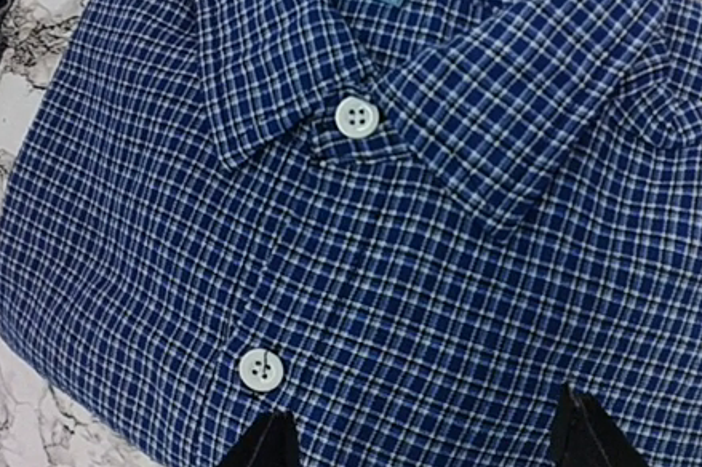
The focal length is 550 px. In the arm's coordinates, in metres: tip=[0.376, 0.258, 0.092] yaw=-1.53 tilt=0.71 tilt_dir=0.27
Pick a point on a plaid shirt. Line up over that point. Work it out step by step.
Plaid shirt: at (595, 187)
Where the gripper would land: (442, 393)
Offset right in the picture ≈ 0.043 m
Offset up in the picture ≈ 0.055 m
Picture right, in the arm's axes = (cos(yaw), sin(yaw)) = (cos(-1.53), sin(-1.53)) = (0.041, -0.999)
Picture up, in the arm's axes = (-sin(yaw), cos(yaw)) = (0.999, 0.041)
Move = offset right · picture right + offset up · picture up = 0.043 · (0.041, -0.999) + 0.055 · (0.999, 0.041) = (0.057, -0.041) m
New position = tip + move = (0.376, 0.258) + (0.057, -0.041) = (0.433, 0.217) m
Length of the move = √(0.057² + (-0.041)²) = 0.070 m
Already lined up (within 0.02 m)? 0.070 ≥ 0.02, so no
